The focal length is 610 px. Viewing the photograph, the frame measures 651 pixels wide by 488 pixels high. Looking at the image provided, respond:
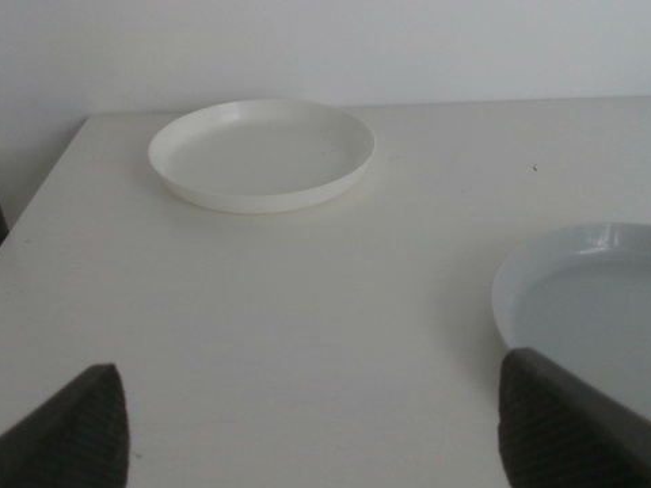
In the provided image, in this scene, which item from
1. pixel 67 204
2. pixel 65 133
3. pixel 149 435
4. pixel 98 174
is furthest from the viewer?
pixel 65 133

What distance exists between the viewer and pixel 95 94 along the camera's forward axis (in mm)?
622

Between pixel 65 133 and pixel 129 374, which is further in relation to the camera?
pixel 65 133

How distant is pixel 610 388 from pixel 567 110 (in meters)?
0.401

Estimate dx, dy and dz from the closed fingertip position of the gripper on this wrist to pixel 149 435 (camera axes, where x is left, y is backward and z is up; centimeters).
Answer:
(8.3, -17.3, -6.1)

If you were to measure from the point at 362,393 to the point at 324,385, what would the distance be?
20 mm

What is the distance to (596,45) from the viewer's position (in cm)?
60.1

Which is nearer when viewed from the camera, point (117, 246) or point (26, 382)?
point (26, 382)

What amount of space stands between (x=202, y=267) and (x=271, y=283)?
2.02 inches

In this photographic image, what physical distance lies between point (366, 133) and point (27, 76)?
0.348 metres

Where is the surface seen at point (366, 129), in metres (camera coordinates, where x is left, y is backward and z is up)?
(-0.037, -0.547, 0.102)

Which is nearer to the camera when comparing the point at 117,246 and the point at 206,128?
the point at 117,246

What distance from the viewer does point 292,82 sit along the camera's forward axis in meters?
0.625

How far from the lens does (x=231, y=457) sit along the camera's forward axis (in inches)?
11.10

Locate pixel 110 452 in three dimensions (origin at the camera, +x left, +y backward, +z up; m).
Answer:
(0.038, -0.106, -0.036)

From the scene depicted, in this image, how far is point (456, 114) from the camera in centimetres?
63.5

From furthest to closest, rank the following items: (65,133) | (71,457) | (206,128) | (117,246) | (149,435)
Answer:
(65,133)
(206,128)
(117,246)
(149,435)
(71,457)

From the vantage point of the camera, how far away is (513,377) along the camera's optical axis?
0.112 meters

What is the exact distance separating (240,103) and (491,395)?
15.60 inches

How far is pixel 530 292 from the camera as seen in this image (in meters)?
0.380

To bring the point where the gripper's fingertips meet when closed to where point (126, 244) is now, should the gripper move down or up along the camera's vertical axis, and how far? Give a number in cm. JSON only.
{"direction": "up", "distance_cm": 3.1}

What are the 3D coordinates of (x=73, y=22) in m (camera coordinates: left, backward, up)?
(0.240, -0.579, 0.212)

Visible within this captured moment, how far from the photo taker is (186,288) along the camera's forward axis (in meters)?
0.393

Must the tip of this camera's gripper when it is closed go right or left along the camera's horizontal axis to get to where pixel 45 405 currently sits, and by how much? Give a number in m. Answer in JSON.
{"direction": "left", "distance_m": 0.043}

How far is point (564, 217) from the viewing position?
0.459 m

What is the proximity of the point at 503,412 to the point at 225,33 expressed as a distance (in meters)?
0.548

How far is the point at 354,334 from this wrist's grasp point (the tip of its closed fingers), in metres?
0.236
